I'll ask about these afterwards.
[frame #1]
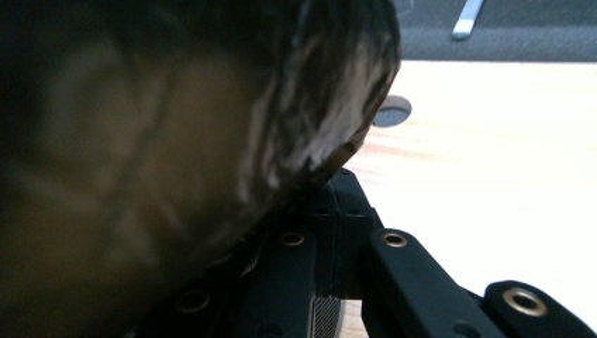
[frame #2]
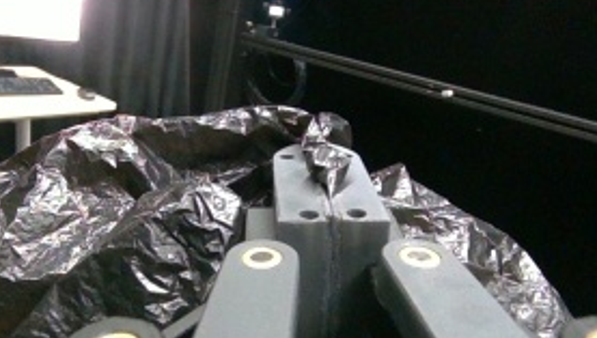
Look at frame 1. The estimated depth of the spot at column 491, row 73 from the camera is thirty-one centimetres.
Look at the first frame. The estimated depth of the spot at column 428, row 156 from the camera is twenty-eight centimetres.
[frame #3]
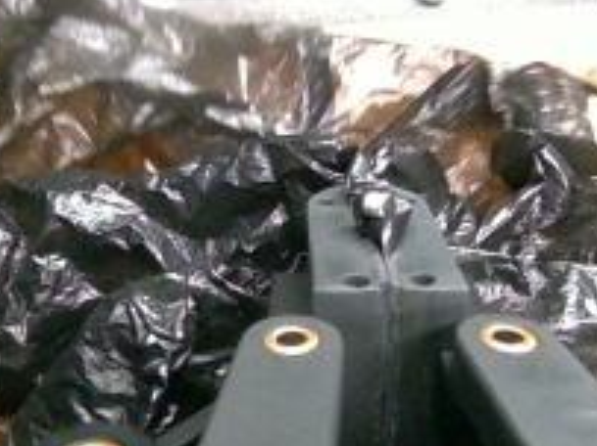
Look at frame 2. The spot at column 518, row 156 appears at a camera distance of one hundred twelve centimetres.
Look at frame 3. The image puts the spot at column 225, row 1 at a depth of one hundred fifty-four centimetres.
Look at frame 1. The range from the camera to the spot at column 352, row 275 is eight centimetres.
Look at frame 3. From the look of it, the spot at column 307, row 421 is six centimetres from the camera.
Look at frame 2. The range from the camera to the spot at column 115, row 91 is two hundred twenty-two centimetres.
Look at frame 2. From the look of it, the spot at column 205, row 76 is one hundred forty-eight centimetres from the camera.
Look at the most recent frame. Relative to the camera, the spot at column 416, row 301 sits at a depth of eight centimetres.
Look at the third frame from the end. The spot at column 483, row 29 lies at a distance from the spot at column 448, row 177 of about one hundred thirty-two centimetres.
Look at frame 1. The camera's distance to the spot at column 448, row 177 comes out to twenty-six centimetres.
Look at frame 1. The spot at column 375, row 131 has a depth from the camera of thirty-two centimetres.
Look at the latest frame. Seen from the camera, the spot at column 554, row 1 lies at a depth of one hundred eighty-one centimetres.
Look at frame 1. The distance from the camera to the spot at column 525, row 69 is thirty centimetres.
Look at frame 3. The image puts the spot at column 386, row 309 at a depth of eight centimetres.
